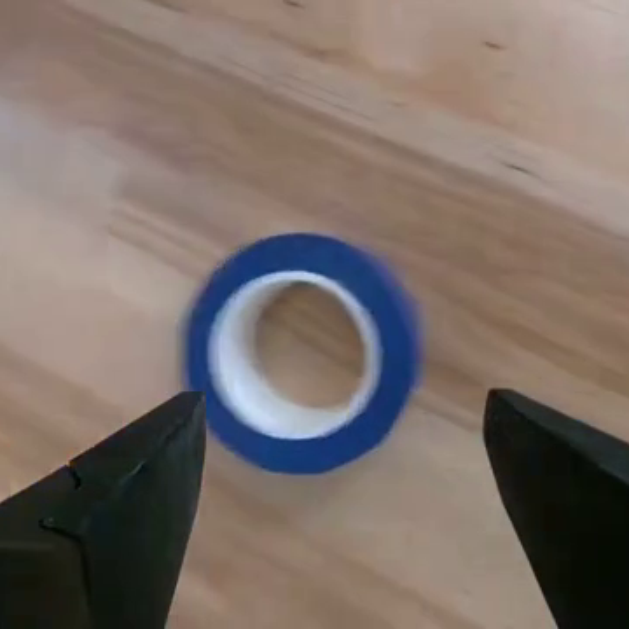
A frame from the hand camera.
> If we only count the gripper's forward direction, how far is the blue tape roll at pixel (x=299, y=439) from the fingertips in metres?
Approximately 0.029 m
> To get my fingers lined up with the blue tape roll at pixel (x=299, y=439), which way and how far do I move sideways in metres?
0.011 m left
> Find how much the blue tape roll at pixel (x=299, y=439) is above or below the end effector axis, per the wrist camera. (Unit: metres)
0.025 m down
